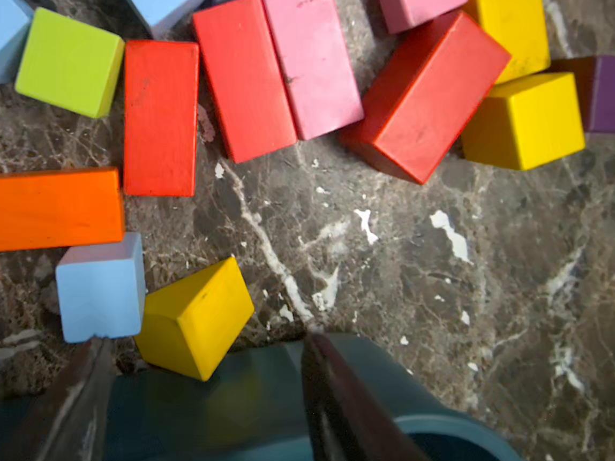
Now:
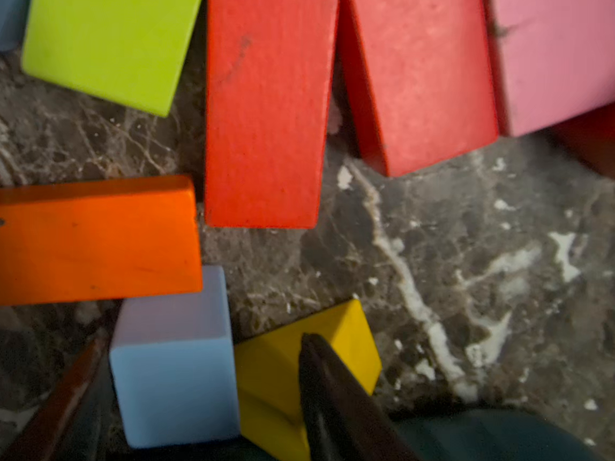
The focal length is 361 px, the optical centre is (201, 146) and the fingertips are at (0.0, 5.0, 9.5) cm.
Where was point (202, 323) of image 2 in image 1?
[119, 254]
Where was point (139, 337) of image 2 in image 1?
[77, 259]
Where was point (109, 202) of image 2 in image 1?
[62, 178]
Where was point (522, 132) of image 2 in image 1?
[311, 137]
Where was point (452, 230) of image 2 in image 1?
[292, 207]
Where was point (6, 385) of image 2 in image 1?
out of view
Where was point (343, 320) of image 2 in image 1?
[221, 268]
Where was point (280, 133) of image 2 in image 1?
[169, 135]
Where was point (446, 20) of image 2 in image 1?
[259, 73]
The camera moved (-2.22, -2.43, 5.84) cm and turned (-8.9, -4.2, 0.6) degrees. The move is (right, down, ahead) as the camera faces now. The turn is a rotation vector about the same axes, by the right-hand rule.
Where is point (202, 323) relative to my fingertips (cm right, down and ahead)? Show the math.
Match in image 1: (119, 254)
Lens distortion: small
Corrected for the turn = (119, 254) rotated by (8.9, 4.2, -0.6) degrees = (149, 195)
Disparity in y = 195 - 323 = -128 px
Pixels from centre = 195 - 146 = 49 px
Depth = (focal length * move down - pixels from centre * move ahead) / disparity = (361 * (-2.43) - 49 * 5.84) / (-128) = (-877.23 - 286.16) / (-128) = -1163.39 / (-128) = 9.1 cm
Right of the camera ~ 0.0 cm
Down from the camera ~ 4.2 cm
From the fingertips = (right, down, depth) - fingertips = (0.0, 4.2, 9.1) - (0.0, 5.0, 9.5) = (0.0, -0.8, -0.4) cm
Between the fingers? yes
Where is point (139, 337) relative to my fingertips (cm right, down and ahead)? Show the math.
Match in image 1: (77, 259)
Lens distortion: small
Corrected for the turn = (77, 259) rotated by (8.9, 4.2, -0.6) degrees = (111, 199)
Disparity in y = 199 - 337 = -138 px
Pixels from centre = 199 - 146 = 53 px
Depth = (focal length * move down - pixels from centre * move ahead) / disparity = (361 * (-2.43) - 53 * 5.84) / (-138) = (-877.23 - 309.52) / (-138) = -1186.75 / (-138) = 8.6 cm
Right of the camera ~ -1.5 cm
Down from the camera ~ 4.3 cm
From the fingertips = (right, down, depth) - fingertips = (-1.5, 4.3, 8.6) - (0.0, 5.0, 9.5) = (-1.5, -0.7, -0.9) cm
Between the fingers? maybe
